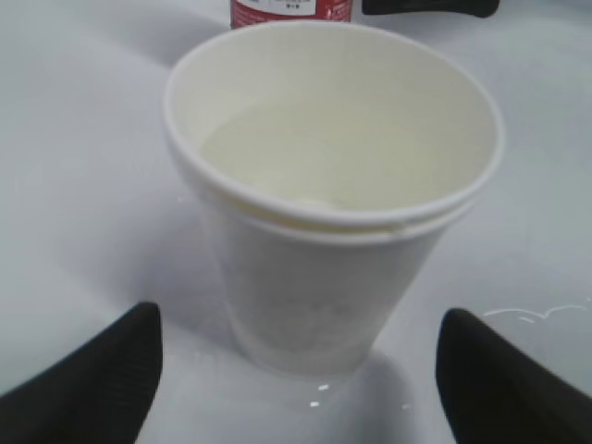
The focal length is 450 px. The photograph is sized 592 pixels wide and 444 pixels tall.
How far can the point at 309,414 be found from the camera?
0.411 ft

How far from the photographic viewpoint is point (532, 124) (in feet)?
0.781

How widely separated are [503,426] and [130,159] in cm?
17.1

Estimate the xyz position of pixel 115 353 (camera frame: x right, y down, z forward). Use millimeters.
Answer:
(-36, 29, 92)

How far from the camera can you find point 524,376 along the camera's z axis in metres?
0.086

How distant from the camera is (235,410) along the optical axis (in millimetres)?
125

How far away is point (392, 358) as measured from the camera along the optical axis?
13.9 cm

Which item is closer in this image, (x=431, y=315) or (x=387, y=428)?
(x=387, y=428)

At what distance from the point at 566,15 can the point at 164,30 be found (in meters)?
0.301

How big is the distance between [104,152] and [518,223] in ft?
0.583

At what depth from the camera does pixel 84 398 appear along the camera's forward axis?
80 millimetres

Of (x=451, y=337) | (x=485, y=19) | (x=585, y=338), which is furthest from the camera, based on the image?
(x=485, y=19)

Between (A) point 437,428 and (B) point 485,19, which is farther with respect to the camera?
(B) point 485,19

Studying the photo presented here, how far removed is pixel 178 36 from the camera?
0.290 m

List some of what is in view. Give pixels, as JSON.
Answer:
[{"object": "cup", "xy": [325, 223]}]

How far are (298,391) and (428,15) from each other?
0.301 meters

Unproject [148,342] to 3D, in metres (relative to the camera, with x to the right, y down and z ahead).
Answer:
(-0.035, 0.032, 0.108)

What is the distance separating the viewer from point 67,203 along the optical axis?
0.178 m
